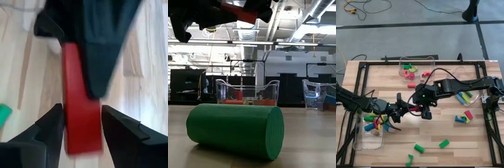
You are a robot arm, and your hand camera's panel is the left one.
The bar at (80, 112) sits 6 millimeters from the gripper's fingertips.
